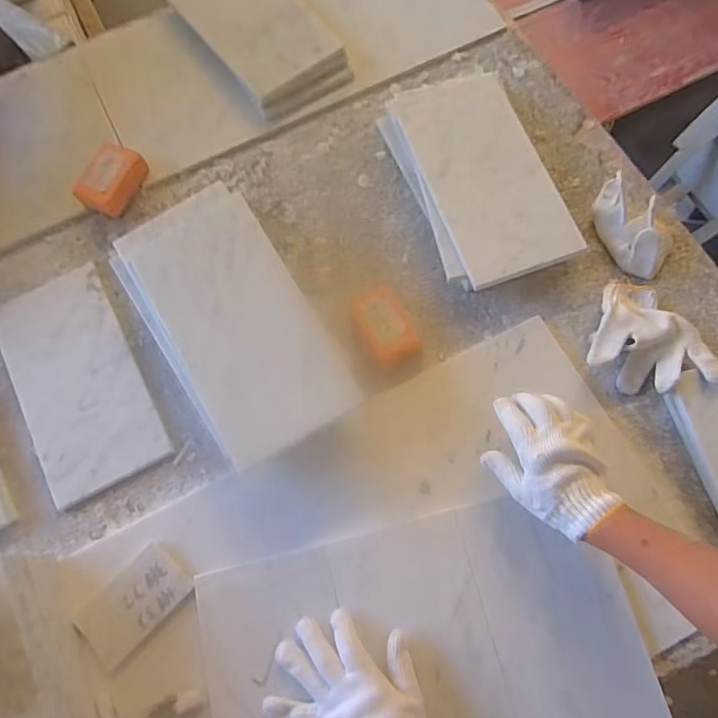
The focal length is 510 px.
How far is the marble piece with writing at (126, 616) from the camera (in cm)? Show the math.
Endpoints: (90, 647), (180, 560)
Actual size ≈ 14.0 cm
Size in the image = √((180 − 90)² + (647 − 560)²) = 125 px
Distance = focal length × actual size / size in the image = 510 × 14.0 / 125 = 57.1 cm
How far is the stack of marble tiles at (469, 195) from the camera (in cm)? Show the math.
Endpoints: (433, 84), (522, 276)
Actual size ≈ 28.3 cm
Size in the image = √((522 − 433)² + (276 − 84)²) = 212 px
Distance = focal length × actual size / size in the image = 510 × 28.3 / 212 = 68.1 cm
